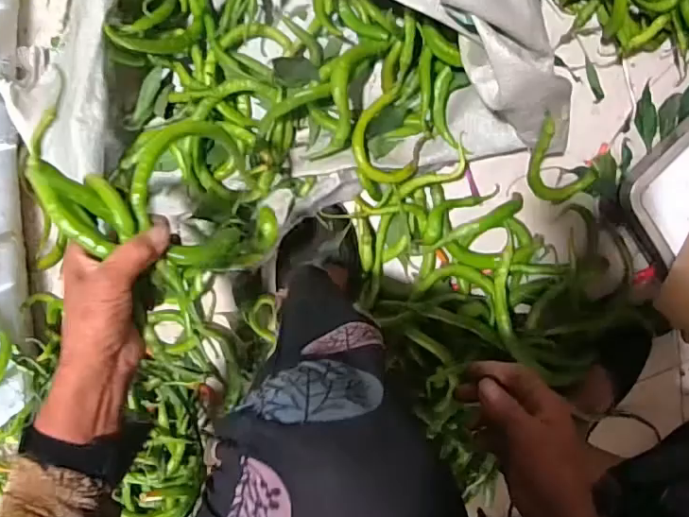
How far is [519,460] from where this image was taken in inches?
15.57

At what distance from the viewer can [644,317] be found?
0.635 metres

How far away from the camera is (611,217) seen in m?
0.631

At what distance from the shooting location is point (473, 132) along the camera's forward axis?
58.8cm

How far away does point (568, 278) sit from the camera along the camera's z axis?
622 mm

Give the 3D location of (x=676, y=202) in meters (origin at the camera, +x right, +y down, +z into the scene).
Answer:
(0.344, -0.046, 0.531)

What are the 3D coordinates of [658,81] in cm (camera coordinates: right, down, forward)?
(37.5, -19.4, 59.3)

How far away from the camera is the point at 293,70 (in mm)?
609

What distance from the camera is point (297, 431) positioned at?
0.240 metres

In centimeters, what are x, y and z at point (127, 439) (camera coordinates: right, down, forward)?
(-27.5, 24.4, 69.9)

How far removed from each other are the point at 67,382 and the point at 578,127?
0.575m

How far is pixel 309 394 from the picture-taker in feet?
0.830

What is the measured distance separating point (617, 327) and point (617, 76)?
0.292 metres

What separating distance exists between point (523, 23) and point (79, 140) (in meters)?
0.453

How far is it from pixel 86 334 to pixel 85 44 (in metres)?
0.308

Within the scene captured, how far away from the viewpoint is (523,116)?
0.497 metres
